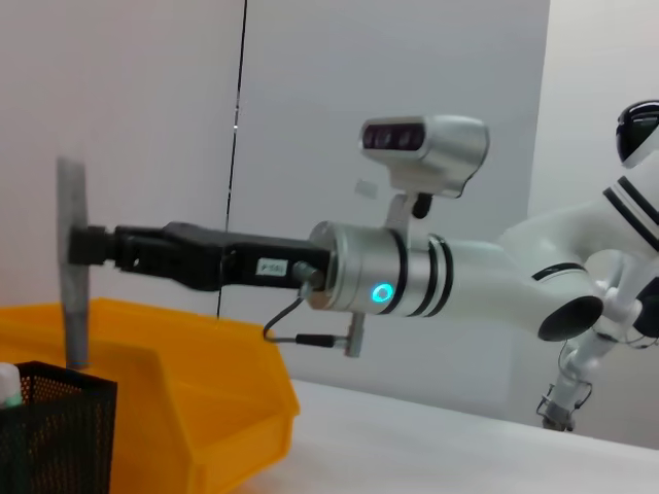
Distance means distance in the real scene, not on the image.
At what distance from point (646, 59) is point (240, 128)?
5.777ft

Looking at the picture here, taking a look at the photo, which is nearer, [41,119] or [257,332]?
[257,332]

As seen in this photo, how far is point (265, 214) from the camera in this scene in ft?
2.82

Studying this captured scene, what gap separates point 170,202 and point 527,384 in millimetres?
1723

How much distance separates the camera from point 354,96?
2.694ft

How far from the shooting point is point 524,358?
2.14m

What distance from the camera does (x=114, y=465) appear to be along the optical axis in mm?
406

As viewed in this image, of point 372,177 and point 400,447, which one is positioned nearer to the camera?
point 400,447

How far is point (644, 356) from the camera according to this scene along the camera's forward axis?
2.19m

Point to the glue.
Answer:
[73, 269]

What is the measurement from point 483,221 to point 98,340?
0.52 m

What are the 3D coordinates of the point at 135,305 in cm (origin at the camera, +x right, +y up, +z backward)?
(-16.6, -5.0, -55.8)

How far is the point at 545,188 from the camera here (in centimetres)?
212.5

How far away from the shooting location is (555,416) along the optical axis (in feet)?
6.28

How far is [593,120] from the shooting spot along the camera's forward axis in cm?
210.5

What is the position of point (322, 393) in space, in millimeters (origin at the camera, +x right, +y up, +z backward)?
(0, -177, -765)

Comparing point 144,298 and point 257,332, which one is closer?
point 257,332

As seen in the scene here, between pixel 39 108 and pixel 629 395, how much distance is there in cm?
219.4
